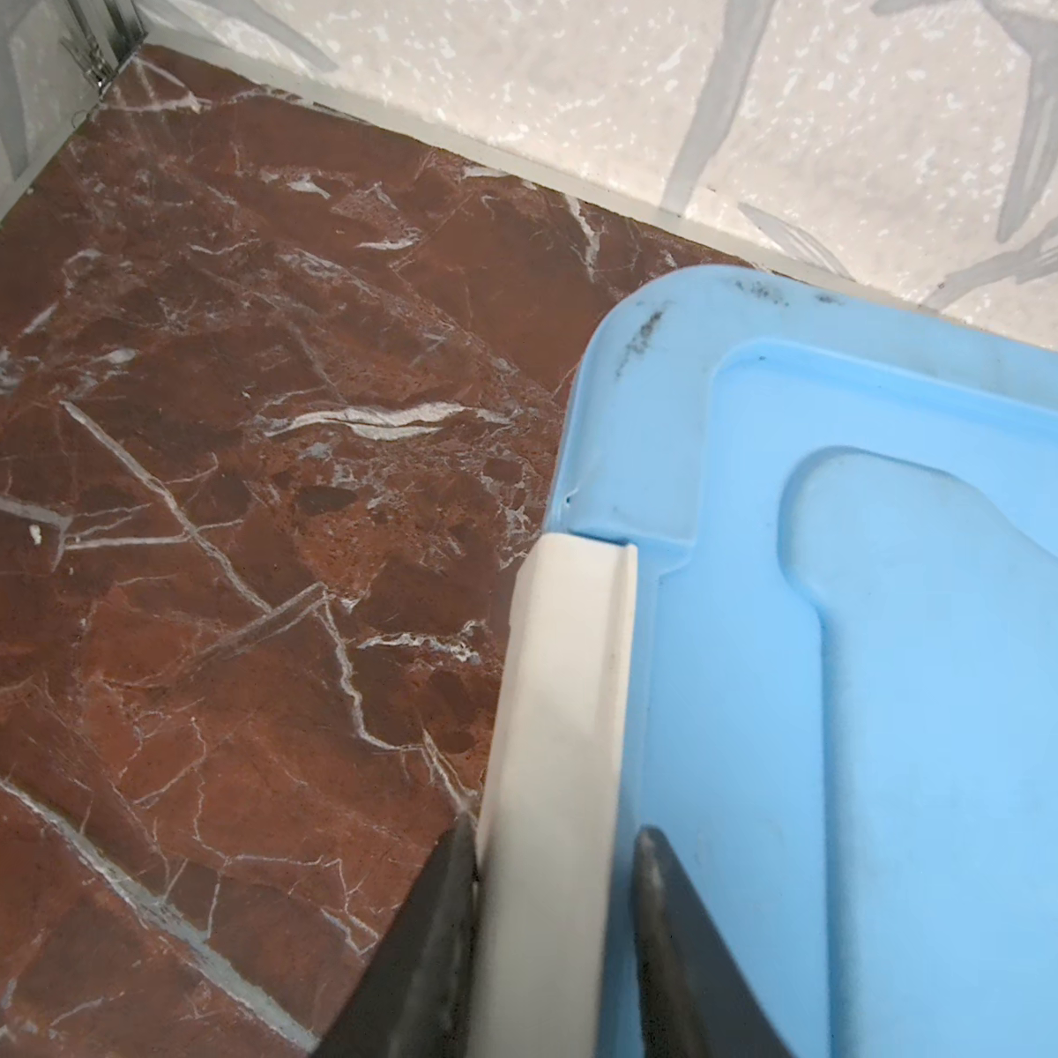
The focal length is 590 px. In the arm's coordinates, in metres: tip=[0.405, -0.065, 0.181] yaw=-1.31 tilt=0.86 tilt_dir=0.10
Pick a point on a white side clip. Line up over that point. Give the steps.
White side clip: pixel (562, 686)
Where the gripper would land: (548, 870)
Error right in the image ≈ 0.002 m
Error up in the image ≈ 0.026 m
Image right, in the arm's axes = (cos(yaw), sin(yaw)) = (cos(-1.31), sin(-1.31)) = (0.258, -0.966)
Image up, in the arm's axes = (-sin(yaw), cos(yaw)) = (0.966, 0.258)
Move = error right × image right + error up × image up = 0.002 × (0.258, -0.966) + 0.026 × (0.966, 0.258) = (0.026, 0.005) m
Goal = tip + move = (0.405, -0.065) + (0.026, 0.005) = (0.431, -0.060) m
Distance to move = √(0.026² + 0.005²) = 0.026 m
Lined up to begin with (within 0.02 m)? 0.026 ≥ 0.02, so no
